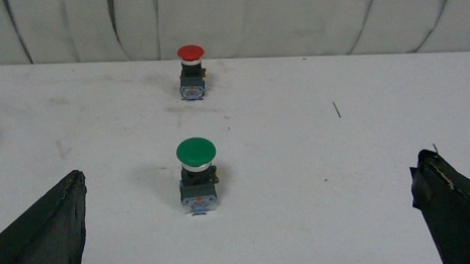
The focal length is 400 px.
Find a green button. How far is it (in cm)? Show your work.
Pixel: (196, 152)
Opposite edges: (176, 152), (215, 152)
Size in the image = 215 - 176 = 39 px
True size ≈ 3.8 cm
Depth = focal length · true size / size in the image = 400 · 3.8 / 39 = 39.0 cm
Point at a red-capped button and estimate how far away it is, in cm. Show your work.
Pixel: (191, 52)
Opposite edges: (177, 53), (203, 53)
Size in the image = 203 - 177 = 26 px
True size ≈ 3.6 cm
Depth = focal length · true size / size in the image = 400 · 3.6 / 26 = 55.4 cm
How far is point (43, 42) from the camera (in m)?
0.689
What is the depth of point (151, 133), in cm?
54.2
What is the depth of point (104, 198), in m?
0.444
